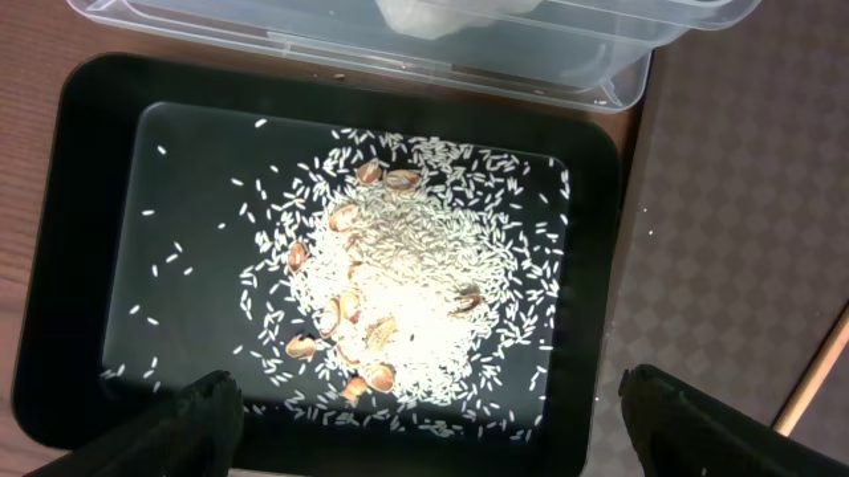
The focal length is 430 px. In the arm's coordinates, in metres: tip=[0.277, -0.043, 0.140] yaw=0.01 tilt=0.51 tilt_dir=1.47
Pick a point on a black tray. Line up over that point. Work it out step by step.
Black tray: at (69, 408)
Spot straight below the gripper: (408, 313)
Gap right in the picture ≈ -0.170 m
Gap up in the picture ≈ -0.047 m
Picture right, in the arm's axes = (cos(yaw), sin(yaw)) = (cos(0.01), sin(0.01)) = (1.000, 0.010)
Picture up, in the arm's axes = (-sin(yaw), cos(yaw)) = (-0.010, 1.000)
Move = gap right · picture right + gap up · picture up = -0.170 · (1.000, 0.010) + (-0.047) · (-0.010, 1.000) = (-0.170, -0.049) m
Goal = tip + move = (0.277, -0.043) + (-0.170, -0.049) = (0.107, -0.092) m
Distance to move = √((-0.170)² + (-0.049)²) = 0.177 m
Lined up already (within 0.02 m)? 0.177 ≥ 0.02, so no
